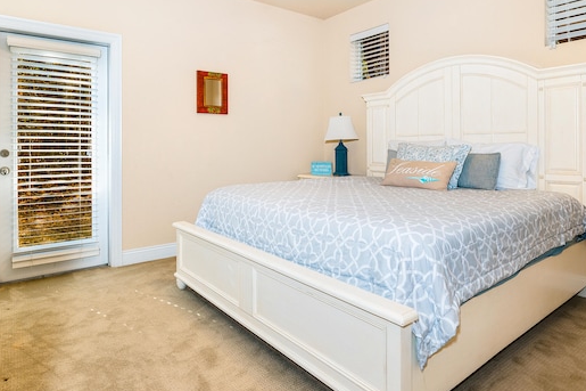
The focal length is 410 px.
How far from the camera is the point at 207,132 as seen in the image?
4.04 m

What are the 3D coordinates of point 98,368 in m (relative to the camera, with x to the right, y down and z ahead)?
(-0.91, 0.81, 1.87)

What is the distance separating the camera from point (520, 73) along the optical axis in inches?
115

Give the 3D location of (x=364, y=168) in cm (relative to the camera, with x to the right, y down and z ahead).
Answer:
(79, -30, 446)

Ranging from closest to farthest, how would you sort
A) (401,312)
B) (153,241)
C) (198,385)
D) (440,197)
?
(401,312) < (198,385) < (440,197) < (153,241)

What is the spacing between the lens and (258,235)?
2.14 metres

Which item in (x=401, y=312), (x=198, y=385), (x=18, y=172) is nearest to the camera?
(x=401, y=312)

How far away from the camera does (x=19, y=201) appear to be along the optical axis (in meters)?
3.13

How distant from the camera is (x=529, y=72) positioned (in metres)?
2.86

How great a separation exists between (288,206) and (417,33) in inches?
103

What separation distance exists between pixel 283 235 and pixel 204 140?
7.70 ft

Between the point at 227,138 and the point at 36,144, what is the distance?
1652 millimetres

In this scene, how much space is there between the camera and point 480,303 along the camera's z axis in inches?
64.3

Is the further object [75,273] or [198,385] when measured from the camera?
[75,273]

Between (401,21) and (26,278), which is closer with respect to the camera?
(26,278)

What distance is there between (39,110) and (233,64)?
1.81 metres

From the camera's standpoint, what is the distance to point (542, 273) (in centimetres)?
211

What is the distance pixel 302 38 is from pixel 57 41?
2.50 metres

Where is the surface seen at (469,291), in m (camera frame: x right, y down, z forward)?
(0.67, 0.36, 1.51)

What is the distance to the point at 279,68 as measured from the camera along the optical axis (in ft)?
14.9

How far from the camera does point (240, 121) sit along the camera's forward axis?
168 inches

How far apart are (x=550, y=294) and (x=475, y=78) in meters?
1.77

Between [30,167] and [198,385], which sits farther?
[30,167]
